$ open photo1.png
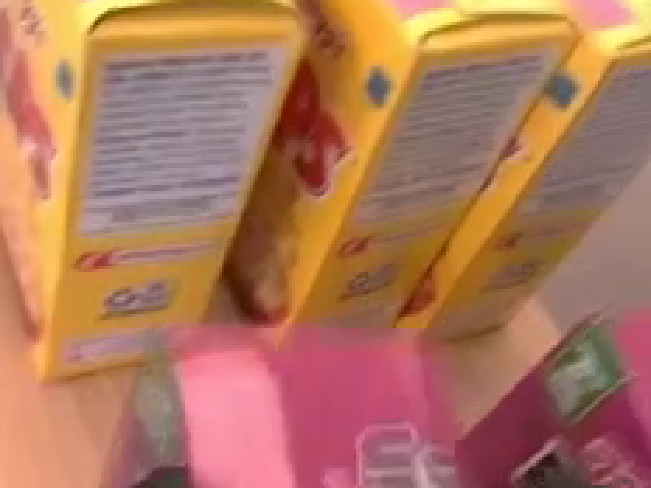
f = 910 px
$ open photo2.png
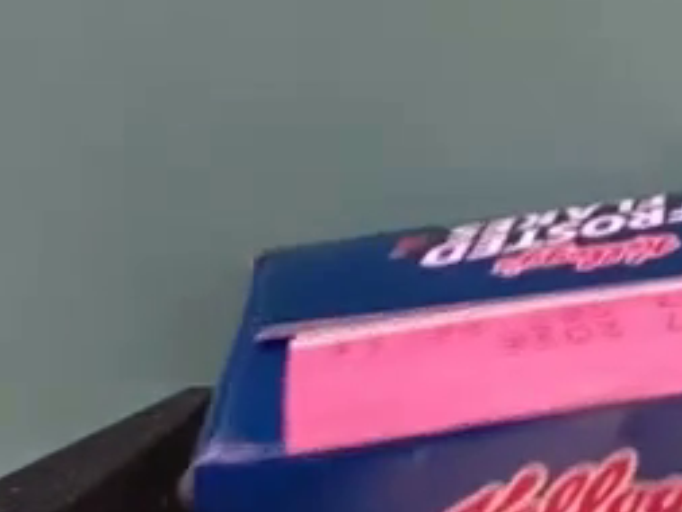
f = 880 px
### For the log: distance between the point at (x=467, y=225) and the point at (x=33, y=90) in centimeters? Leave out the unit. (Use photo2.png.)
5.2

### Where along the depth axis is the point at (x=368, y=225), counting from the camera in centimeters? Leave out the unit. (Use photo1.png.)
22.4

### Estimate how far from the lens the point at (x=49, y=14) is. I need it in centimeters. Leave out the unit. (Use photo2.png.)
10.1

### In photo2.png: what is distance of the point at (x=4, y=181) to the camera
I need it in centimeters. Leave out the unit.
11.0

